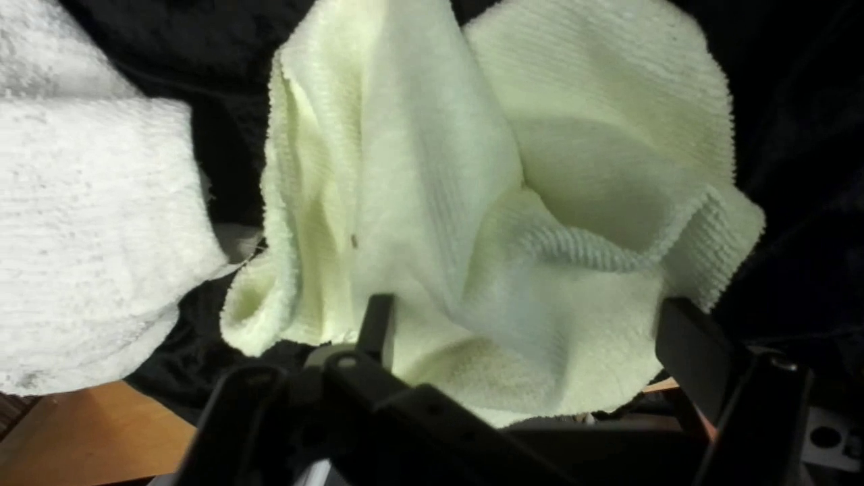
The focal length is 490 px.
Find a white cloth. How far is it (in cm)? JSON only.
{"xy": [102, 223], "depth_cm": 18.0}
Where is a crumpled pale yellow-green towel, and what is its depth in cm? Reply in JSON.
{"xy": [439, 161], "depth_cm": 14.1}
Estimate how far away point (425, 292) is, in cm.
15.3
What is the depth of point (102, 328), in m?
0.199
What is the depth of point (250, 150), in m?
0.208
